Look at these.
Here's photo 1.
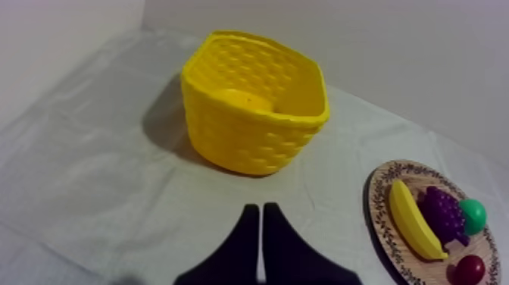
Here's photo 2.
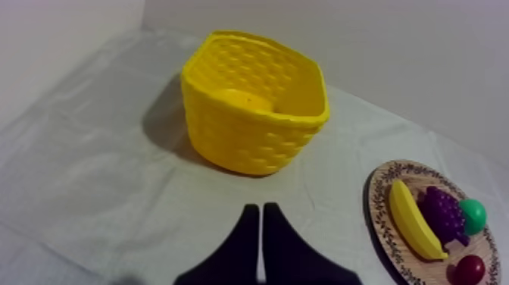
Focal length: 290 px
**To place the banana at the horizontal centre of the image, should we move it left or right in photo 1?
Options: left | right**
left

